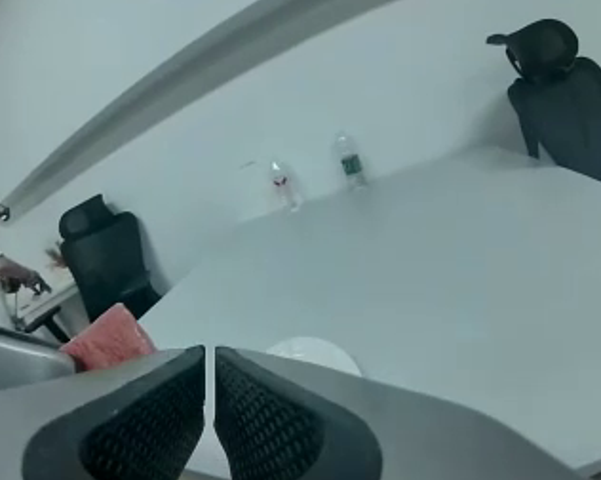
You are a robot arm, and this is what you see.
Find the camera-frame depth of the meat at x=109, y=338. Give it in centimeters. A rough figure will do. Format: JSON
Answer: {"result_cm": 13}
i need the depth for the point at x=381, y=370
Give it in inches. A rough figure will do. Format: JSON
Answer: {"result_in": 12}
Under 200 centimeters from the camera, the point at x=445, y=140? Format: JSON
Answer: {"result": true}
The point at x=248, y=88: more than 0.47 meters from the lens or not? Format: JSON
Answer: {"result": true}
